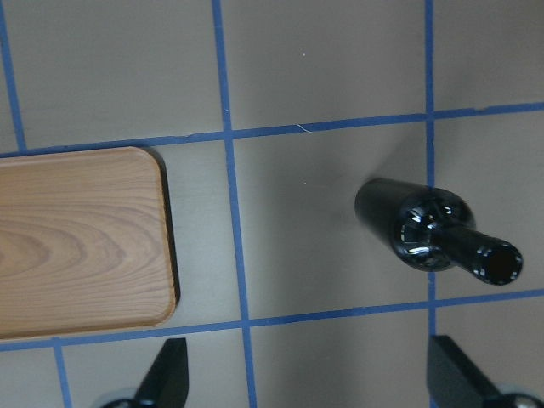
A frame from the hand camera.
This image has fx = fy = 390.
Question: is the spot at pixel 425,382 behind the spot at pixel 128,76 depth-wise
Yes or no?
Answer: Yes.

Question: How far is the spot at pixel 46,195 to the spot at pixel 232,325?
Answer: Roughly 0.279 m.

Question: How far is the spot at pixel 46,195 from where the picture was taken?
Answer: 0.474 m or so.

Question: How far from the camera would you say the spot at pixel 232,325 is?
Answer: Its depth is about 0.509 m.

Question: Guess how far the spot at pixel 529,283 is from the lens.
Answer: Its depth is about 0.513 m.

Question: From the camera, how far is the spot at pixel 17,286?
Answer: 0.491 m.

